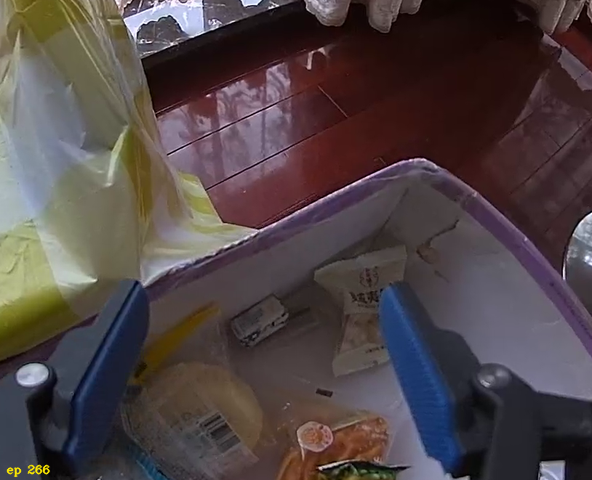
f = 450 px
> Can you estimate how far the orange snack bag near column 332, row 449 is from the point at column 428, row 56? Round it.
119 cm
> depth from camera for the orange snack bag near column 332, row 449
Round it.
22 cm
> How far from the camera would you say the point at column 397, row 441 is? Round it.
27 cm
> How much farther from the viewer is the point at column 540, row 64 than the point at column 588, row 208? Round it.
22 cm
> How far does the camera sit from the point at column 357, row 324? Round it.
28 cm
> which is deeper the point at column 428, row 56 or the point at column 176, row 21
the point at column 428, row 56
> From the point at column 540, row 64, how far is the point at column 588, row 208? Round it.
55 cm
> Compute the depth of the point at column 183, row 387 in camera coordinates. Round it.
22 cm
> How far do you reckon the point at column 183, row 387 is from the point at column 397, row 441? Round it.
15 cm
